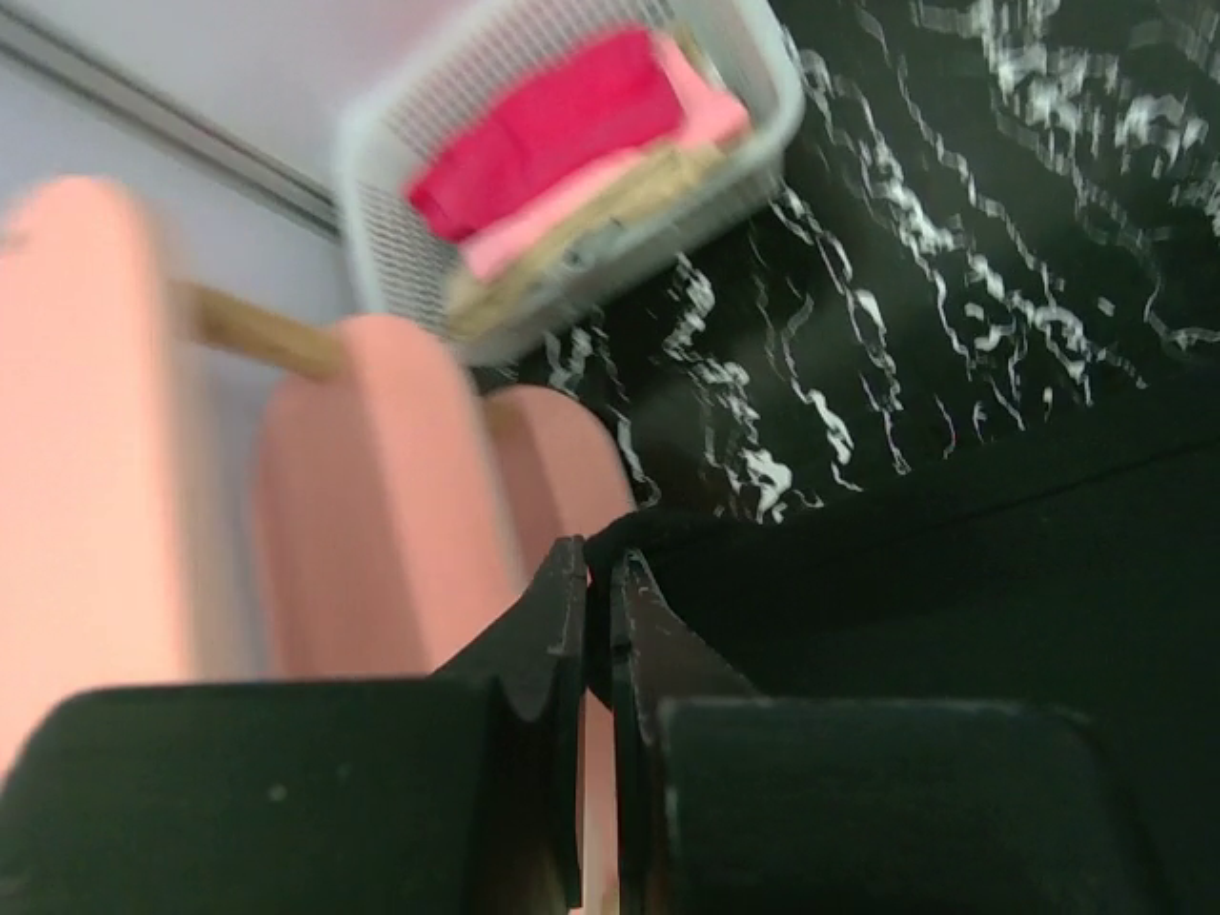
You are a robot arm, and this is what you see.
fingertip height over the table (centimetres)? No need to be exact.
Approx. 36 centimeters.
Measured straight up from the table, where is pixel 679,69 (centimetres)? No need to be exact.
Approx. 5 centimeters.
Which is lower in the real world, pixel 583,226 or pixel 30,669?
Pixel 583,226.
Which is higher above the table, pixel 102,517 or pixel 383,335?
Pixel 102,517.
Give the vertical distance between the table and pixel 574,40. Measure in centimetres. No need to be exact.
Approx. 5 centimeters.
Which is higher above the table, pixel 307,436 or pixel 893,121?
Pixel 307,436.
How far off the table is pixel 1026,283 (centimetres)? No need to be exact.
Approx. 0 centimeters.
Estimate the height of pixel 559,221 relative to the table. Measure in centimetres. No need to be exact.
Approx. 12 centimeters.
